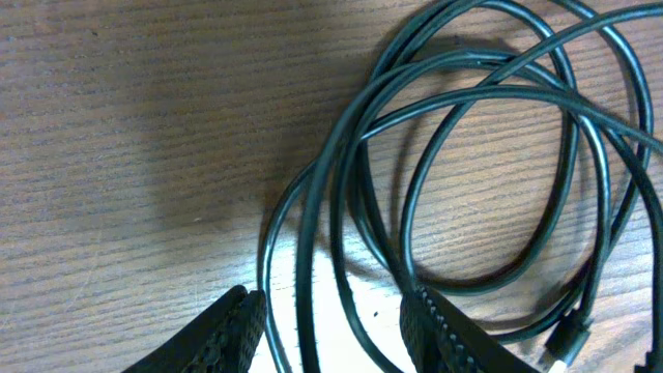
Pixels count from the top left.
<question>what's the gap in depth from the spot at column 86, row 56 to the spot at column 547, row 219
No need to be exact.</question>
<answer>around 4 centimeters</answer>
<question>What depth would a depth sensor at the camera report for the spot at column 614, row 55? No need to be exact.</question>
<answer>around 14 centimeters</answer>
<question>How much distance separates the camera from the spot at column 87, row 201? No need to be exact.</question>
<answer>around 11 centimeters</answer>
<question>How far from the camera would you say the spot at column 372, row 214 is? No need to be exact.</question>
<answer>around 12 centimeters</answer>
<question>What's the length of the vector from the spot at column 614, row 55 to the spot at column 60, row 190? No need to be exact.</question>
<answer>around 22 centimeters</answer>
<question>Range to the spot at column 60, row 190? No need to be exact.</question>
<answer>around 11 centimeters</answer>
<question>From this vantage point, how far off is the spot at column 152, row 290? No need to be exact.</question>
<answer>around 12 centimeters</answer>
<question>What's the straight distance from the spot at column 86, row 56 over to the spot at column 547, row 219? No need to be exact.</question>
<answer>around 19 centimeters</answer>
